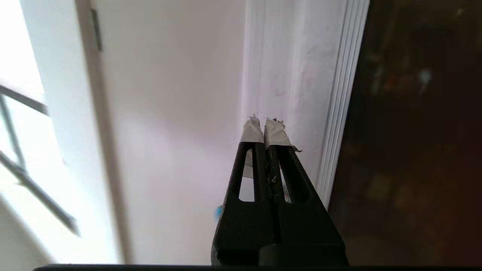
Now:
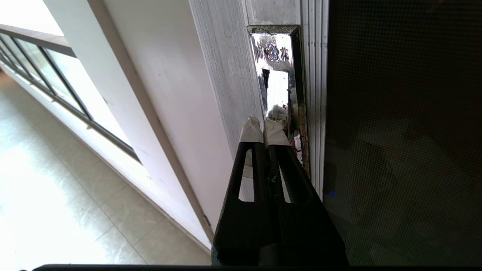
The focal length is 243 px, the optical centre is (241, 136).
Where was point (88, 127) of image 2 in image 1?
[18, 183]
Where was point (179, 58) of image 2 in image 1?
[167, 142]
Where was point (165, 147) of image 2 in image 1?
[119, 220]
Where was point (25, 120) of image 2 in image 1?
out of view
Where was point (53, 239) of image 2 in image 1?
out of view
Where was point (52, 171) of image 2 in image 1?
out of view
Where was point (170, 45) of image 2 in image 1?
[161, 131]
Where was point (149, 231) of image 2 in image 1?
out of view
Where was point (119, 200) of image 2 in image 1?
out of view
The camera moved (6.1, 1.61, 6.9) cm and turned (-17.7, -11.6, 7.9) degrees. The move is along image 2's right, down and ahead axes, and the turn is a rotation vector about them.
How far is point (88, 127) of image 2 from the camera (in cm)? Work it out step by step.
Same point in image 1: (18, 183)
Lens distortion: small
Corrected for the turn = (18, 183) rotated by (17.7, 11.6, -7.9) degrees = (101, 128)
Disparity in x = 101 - 88 = 13 px
Pixels from centre = 101 - 241 = -140 px
Depth = (focal length × move right - pixels from centre × move ahead) / disparity = (243 × 6.1 - (-140) × 6.9) / 13 = (1482.3 - (-966)) / 13 = 2448.3 / 13 = 188.3 cm
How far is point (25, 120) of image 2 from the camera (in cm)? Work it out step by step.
Same point in image 1: out of view, so can't triangulate
Depth by eye ≈ 308.0 cm
